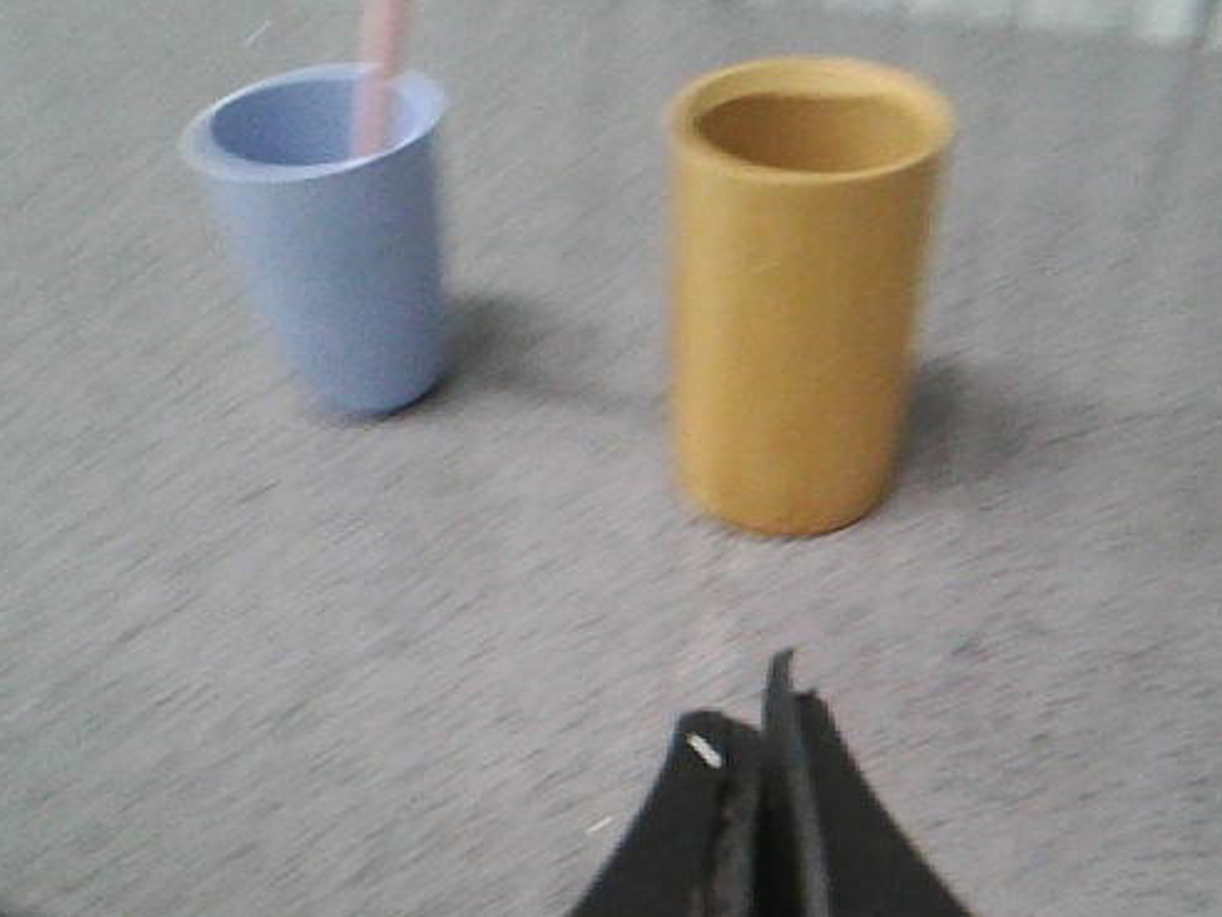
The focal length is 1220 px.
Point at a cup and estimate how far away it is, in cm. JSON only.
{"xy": [330, 234], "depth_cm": 39.5}
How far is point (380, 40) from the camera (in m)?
0.355
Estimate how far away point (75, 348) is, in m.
0.495
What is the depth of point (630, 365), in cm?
48.4
